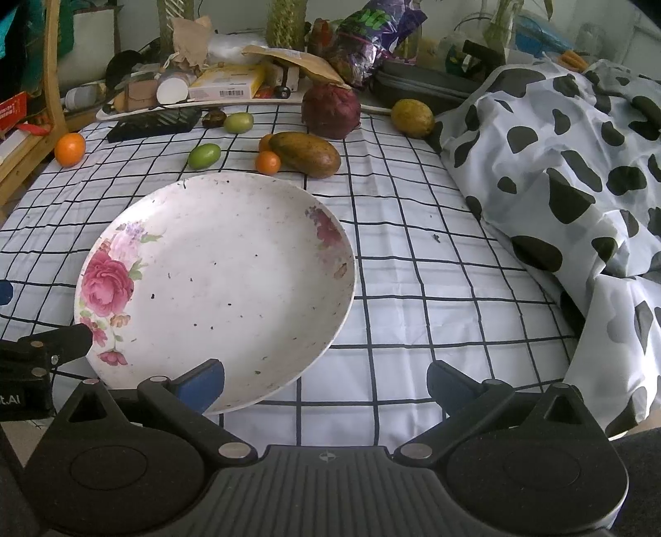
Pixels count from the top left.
Q1. Can you see whether the plate at (231, 289) or point (260, 50) is farther from the camera?
A1. point (260, 50)

Q2. Point (197, 279) is how far from the plate at (231, 289), in m?
A2. 0.029

Q3. between point (445, 230) and point (173, 204) which is further from camera
A3. point (445, 230)

Q4. If I'm looking through this camera, how far away is point (164, 156), in m?
A4. 0.320

Q5. Please report the distance between the lens and point (263, 301). [m]
A5. 0.211

Q6. Point (173, 204) and point (164, 156): distance, in m?
A6. 0.138

